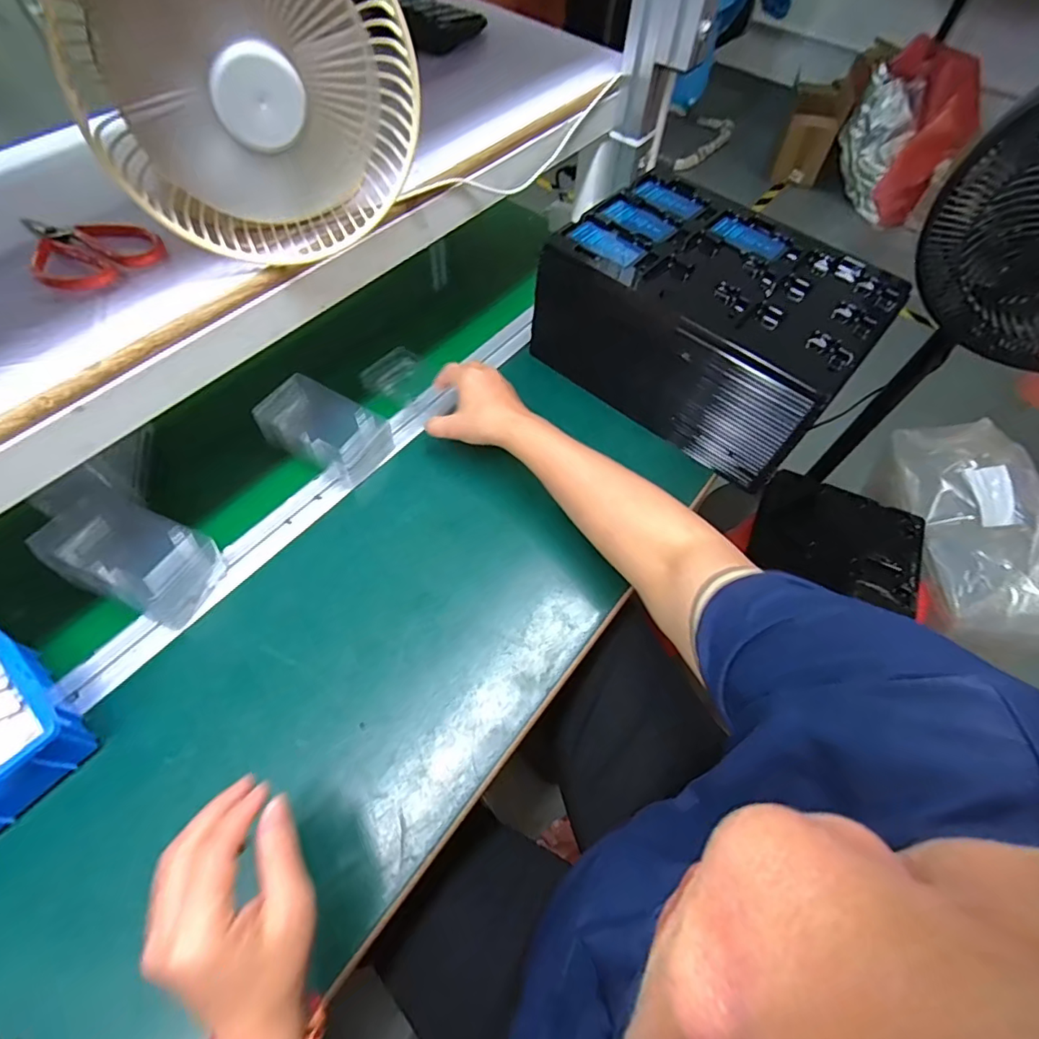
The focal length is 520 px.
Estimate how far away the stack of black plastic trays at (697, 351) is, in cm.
61.1
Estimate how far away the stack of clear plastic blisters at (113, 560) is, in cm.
48.7
